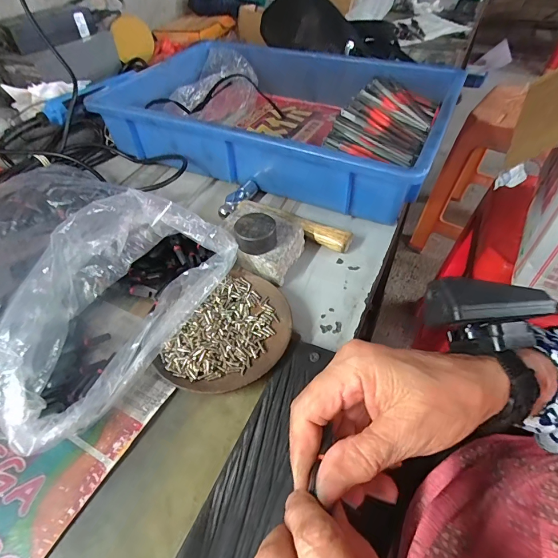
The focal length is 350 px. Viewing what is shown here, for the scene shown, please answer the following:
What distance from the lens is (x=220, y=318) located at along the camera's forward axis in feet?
0.962

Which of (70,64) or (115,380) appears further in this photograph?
(70,64)

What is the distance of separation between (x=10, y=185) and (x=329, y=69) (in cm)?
48.0

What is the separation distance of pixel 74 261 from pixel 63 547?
0.193 metres

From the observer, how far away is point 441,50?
31.95 inches

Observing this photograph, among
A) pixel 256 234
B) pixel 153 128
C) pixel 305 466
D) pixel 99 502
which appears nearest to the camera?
pixel 305 466

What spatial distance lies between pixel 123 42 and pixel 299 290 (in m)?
0.606

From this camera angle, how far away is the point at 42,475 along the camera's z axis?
233 mm

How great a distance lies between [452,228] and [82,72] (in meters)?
1.091

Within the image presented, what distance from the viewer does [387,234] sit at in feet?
1.268

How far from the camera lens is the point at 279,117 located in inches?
22.35

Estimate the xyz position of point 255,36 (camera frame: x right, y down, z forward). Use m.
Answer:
(-0.053, -0.552, 0.807)

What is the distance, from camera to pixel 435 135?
36.5 centimetres

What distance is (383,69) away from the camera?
517 millimetres

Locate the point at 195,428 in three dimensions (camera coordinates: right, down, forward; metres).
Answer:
(-0.058, 0.105, 0.248)

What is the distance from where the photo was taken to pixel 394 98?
0.489m

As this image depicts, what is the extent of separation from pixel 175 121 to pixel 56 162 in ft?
0.595

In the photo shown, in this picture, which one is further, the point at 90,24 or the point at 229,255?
the point at 90,24

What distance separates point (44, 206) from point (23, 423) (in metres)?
0.227

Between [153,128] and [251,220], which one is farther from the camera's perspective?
[153,128]

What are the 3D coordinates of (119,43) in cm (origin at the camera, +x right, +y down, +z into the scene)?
(-28.4, -42.1, 63.2)

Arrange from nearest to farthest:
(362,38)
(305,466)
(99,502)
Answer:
(305,466) < (99,502) < (362,38)

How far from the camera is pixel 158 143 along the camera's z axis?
17.97 inches
